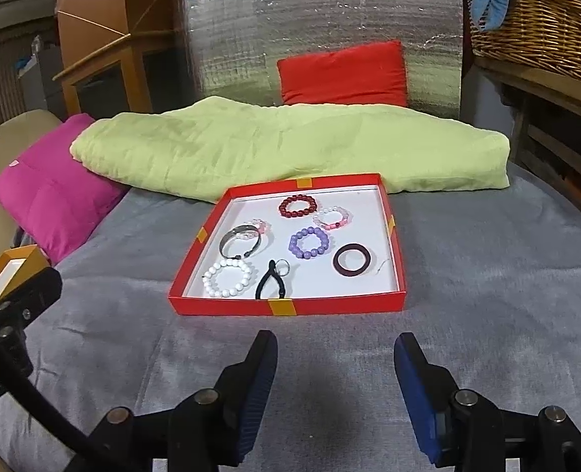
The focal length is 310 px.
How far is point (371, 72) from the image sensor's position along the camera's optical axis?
2.786ft

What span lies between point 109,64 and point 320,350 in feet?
3.70

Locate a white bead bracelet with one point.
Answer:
[228,278]

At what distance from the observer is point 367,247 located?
38.9cm

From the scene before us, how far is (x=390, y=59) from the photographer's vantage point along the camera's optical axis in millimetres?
834

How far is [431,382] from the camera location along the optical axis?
0.08 meters

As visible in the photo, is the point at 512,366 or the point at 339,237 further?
the point at 339,237

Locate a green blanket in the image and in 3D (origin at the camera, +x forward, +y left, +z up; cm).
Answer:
[288,149], at (54.7, 0.7, 15.7)

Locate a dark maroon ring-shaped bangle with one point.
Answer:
[352, 259]

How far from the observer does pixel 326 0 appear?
0.80 m

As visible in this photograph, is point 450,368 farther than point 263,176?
No

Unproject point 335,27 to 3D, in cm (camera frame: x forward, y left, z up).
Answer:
(85.4, -12.2, 69.8)

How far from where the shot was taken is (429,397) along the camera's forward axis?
71mm

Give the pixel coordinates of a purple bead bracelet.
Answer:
(309, 243)

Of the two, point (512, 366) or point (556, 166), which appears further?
point (556, 166)

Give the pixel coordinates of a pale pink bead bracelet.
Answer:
(333, 217)

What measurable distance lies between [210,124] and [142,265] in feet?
1.29

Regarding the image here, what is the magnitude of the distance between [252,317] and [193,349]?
0.07 metres

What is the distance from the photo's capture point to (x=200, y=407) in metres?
0.07

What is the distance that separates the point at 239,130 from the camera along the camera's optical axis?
61.5 centimetres

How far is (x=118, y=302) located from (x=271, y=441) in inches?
11.63

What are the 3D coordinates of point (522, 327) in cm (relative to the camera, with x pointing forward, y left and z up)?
(25.0, -24.4, -9.5)

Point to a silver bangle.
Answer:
(240, 241)
